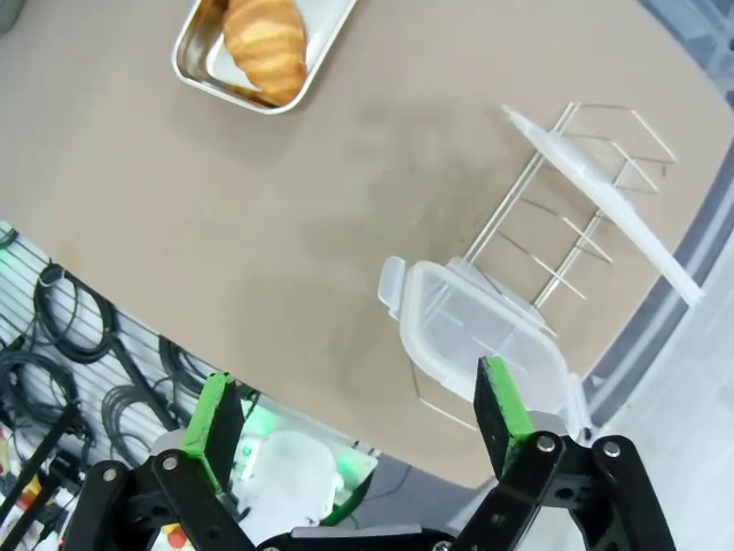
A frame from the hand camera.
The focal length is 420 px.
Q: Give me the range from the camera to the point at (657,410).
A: about 47.5 in
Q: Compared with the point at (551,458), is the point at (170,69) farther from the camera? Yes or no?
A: yes
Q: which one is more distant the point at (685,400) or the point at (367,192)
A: the point at (685,400)
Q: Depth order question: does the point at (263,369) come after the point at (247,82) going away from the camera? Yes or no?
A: yes
